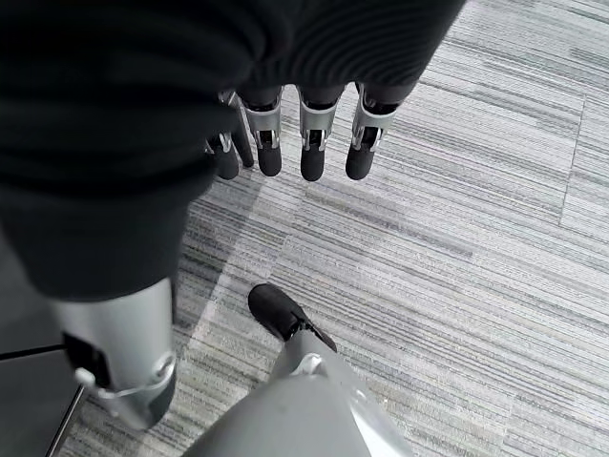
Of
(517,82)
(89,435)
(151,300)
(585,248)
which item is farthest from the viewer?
(517,82)

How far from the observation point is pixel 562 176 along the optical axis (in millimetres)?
614

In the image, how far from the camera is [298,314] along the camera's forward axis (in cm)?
51.1

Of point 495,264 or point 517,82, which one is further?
point 517,82

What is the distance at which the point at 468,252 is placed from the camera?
575mm

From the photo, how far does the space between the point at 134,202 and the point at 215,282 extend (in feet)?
1.764

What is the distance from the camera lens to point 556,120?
64.9 centimetres

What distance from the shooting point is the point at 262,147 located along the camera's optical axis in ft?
0.543

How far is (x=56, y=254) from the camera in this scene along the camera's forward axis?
0.058m

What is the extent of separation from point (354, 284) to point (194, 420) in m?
0.371

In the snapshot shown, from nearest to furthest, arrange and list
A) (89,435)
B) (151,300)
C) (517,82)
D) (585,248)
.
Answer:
1. (151,300)
2. (89,435)
3. (585,248)
4. (517,82)

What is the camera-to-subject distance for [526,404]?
50.4 centimetres

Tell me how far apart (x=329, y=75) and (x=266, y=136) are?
0.084 m

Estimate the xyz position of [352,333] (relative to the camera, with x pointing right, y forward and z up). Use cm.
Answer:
(8.6, 53.8, -19.0)

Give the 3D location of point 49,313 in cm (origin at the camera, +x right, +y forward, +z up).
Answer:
(-20.7, 23.1, -6.9)

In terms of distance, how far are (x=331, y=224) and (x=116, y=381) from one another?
0.526 meters

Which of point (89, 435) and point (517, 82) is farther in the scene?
point (517, 82)

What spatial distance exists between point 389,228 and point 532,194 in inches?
10.98

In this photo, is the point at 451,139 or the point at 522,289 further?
the point at 451,139

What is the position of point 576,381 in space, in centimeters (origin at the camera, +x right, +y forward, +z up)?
(45.6, 51.2, -25.7)

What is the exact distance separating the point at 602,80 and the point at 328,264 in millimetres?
714

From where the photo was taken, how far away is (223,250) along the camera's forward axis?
1.915ft

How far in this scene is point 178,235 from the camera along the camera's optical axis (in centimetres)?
7.6
